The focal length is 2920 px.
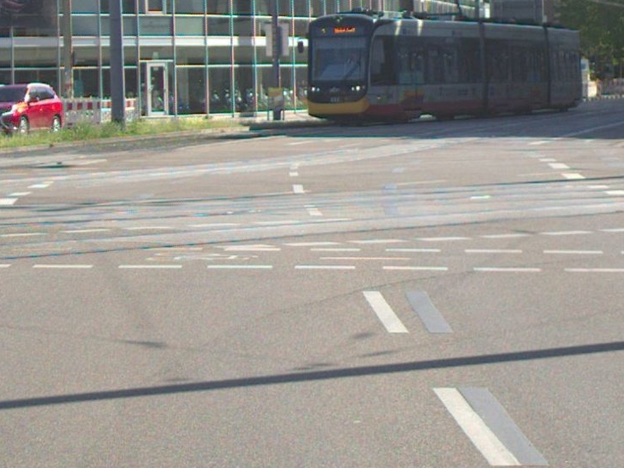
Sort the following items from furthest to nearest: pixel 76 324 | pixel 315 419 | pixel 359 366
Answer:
pixel 76 324 > pixel 359 366 > pixel 315 419

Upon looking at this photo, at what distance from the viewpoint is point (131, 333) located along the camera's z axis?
59.0ft

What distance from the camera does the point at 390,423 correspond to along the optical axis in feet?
45.0

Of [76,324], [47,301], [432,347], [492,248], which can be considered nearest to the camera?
[432,347]

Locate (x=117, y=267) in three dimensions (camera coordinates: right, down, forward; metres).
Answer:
(-1.53, 0.26, 23.10)

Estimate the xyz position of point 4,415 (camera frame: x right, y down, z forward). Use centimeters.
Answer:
(-145, 85, 1373)

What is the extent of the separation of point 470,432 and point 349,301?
688 centimetres

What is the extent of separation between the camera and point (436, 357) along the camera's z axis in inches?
658

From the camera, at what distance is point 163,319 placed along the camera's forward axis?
18.9 metres

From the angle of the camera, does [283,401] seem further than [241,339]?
No

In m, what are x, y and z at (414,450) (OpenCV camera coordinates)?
(0.44, 0.93, 12.72)

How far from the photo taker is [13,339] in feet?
58.0

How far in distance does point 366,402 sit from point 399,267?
8.66m

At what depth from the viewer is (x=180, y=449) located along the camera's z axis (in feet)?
41.5

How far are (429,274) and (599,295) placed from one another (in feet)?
6.71

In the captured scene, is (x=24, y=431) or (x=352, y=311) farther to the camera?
(x=352, y=311)

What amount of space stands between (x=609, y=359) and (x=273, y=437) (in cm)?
404

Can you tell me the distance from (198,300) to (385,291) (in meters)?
1.54

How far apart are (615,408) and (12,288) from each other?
765cm

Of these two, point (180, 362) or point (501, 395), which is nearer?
point (501, 395)

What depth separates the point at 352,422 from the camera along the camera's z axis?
45.0ft

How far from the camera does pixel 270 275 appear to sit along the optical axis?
2229 centimetres

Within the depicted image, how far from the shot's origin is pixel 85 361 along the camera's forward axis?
1650 cm
